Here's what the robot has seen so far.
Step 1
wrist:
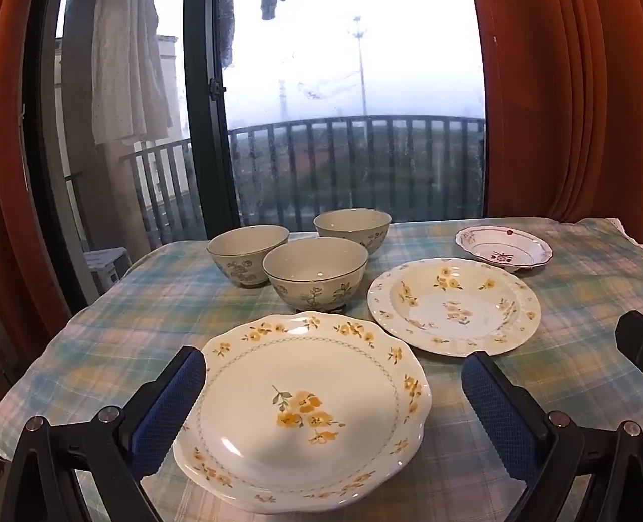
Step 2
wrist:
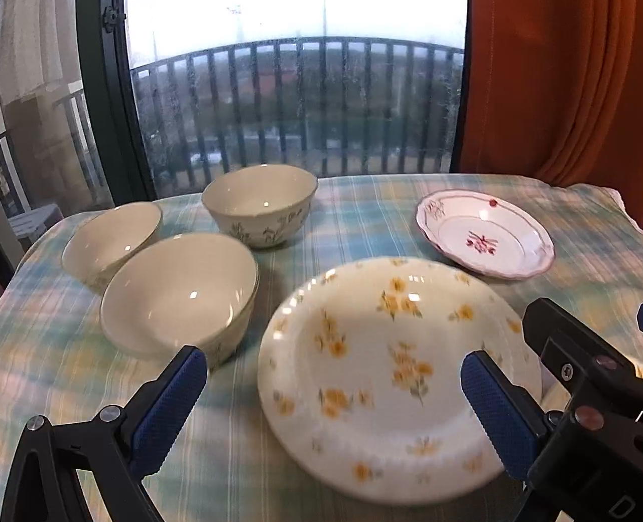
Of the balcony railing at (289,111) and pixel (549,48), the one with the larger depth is the balcony railing at (289,111).
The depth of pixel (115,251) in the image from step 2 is 301 mm.
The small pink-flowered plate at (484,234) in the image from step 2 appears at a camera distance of 347 mm.
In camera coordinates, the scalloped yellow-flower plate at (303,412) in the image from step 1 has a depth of 235 mm.
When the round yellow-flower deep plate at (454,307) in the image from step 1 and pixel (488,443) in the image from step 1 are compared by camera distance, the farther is the round yellow-flower deep plate at (454,307) in the image from step 1.
